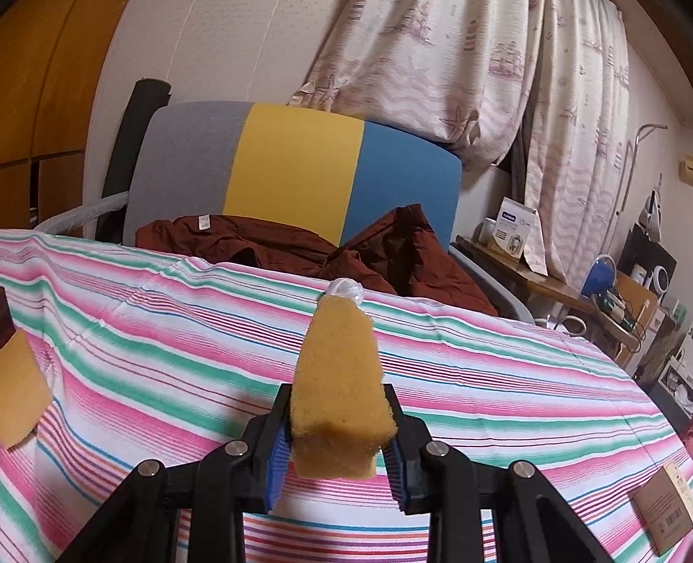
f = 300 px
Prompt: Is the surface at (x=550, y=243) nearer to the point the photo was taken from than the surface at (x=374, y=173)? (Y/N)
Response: N

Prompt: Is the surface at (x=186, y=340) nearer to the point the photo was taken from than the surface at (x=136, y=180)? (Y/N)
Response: Y

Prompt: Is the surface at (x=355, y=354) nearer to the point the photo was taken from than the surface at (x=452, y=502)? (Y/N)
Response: N

